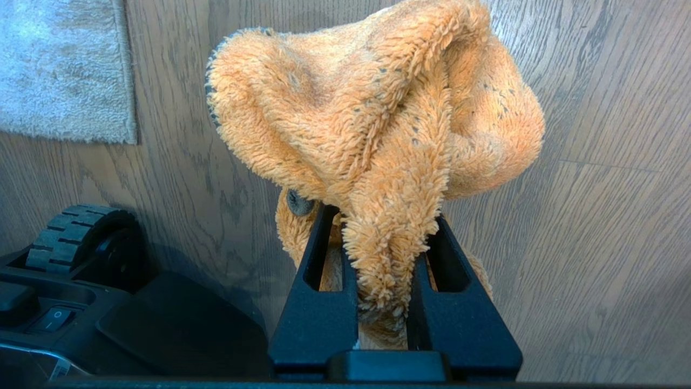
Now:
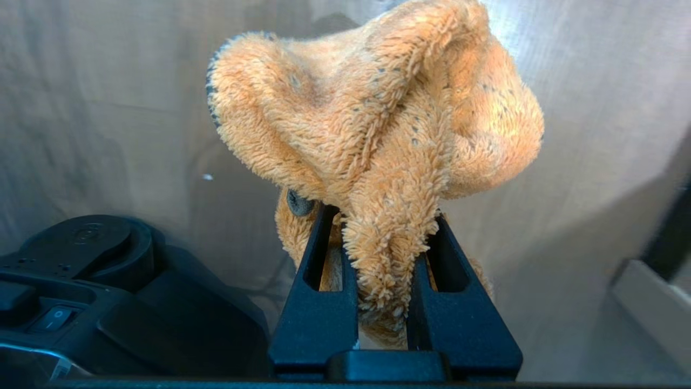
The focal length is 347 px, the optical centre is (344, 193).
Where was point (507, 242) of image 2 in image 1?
[668, 264]
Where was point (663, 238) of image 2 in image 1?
out of view
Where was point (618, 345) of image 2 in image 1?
out of view
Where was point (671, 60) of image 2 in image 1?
out of view
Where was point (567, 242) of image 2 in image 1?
out of view
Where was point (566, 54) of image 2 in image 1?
out of view
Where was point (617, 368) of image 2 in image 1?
out of view
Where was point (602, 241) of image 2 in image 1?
out of view
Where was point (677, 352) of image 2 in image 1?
out of view
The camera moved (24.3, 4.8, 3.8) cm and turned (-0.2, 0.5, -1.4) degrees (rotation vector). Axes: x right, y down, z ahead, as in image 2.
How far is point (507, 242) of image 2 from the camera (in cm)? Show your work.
In image 1: (668, 264)
Lens distortion: too large to triangulate
Depth ≈ 45.3 cm
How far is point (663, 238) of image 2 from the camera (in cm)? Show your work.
In image 1: out of view, so can't triangulate
Depth ≈ 41.0 cm
